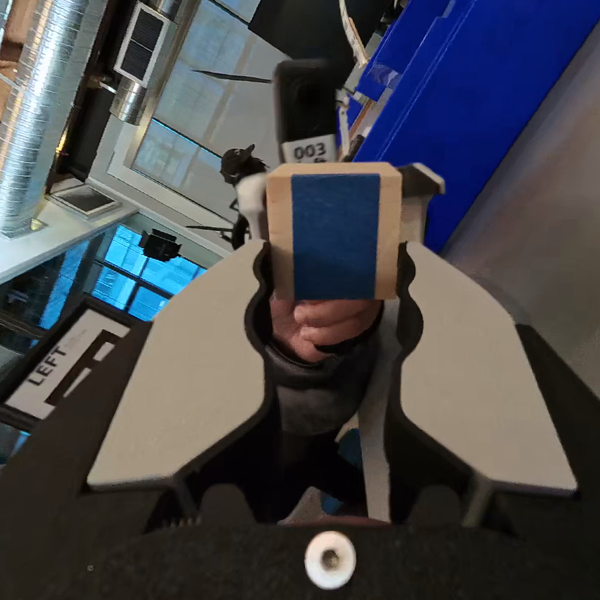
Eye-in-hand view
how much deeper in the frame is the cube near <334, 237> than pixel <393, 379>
Roughly 43 mm

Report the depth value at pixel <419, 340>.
Roughly 87 mm

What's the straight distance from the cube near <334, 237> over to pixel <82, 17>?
Roughly 3784 mm

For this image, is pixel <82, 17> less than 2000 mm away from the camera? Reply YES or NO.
NO

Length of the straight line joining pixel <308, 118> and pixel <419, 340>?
Roughly 246 mm

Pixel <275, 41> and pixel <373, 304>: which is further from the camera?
Pixel <275, 41>

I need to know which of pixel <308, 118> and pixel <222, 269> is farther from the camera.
Pixel <308, 118>

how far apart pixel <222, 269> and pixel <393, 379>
Roughly 56 mm

